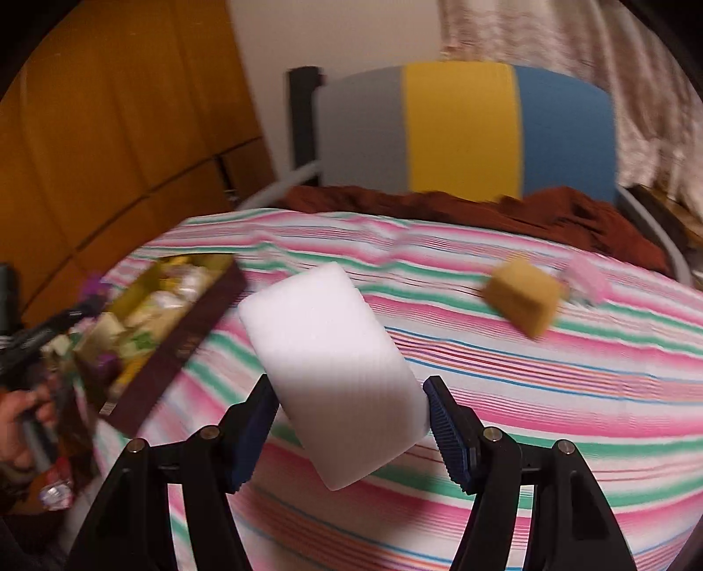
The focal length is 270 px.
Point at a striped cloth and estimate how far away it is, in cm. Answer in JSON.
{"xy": [549, 395], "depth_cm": 16.3}
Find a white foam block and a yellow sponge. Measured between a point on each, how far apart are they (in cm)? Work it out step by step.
White foam block: at (330, 360), depth ≈ 10.7 cm
Yellow sponge: at (523, 294), depth ≈ 19.9 cm
Difference across the image ≈ 16.1 cm
Depth difference = 19.9 - 10.7 = 9.2 cm
Straight-line distance = √(difference across the image² + depth difference²) = √(16.1² + 9.2²) = 18.5 cm
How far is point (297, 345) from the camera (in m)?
0.110
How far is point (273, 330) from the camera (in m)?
0.113
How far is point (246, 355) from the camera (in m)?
0.252
